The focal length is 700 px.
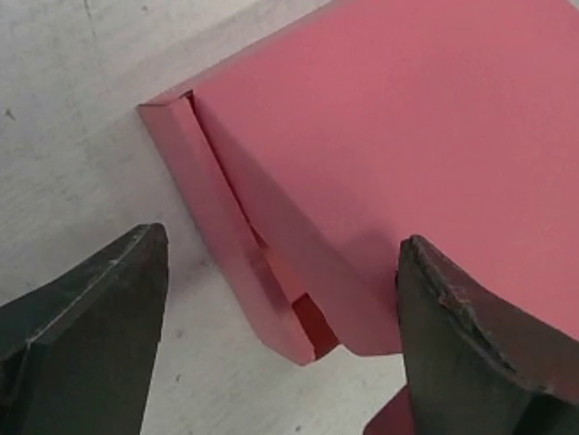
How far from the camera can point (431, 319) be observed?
0.108 metres

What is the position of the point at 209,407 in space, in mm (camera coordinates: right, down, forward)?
(-23, 55, 205)

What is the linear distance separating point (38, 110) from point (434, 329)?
11.3cm

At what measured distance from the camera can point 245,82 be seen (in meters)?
0.167

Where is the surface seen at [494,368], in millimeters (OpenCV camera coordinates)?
(23, 17, 77)

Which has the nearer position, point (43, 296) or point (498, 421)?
point (498, 421)

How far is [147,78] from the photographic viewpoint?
0.183 m

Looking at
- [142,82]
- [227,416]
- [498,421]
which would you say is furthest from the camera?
[227,416]

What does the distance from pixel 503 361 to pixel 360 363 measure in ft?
0.517

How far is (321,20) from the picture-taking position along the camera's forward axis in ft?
0.593

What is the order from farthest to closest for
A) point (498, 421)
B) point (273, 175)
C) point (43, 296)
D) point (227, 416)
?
point (227, 416) → point (273, 175) → point (43, 296) → point (498, 421)

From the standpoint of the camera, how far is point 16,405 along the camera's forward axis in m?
0.078

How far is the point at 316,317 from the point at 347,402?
6.0 centimetres

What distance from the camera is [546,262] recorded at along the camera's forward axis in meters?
0.162

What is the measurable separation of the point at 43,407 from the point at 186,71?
0.121m

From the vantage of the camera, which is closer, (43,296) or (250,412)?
(43,296)

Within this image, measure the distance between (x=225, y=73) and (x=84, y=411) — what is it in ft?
0.302

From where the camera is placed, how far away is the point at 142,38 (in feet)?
0.594

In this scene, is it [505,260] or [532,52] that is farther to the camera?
[532,52]

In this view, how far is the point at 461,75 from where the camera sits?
0.181 meters

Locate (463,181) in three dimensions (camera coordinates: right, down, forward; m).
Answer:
(0.042, -0.009, 0.167)

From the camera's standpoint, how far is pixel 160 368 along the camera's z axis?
7.68 inches

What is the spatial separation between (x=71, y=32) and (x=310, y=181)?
71 mm
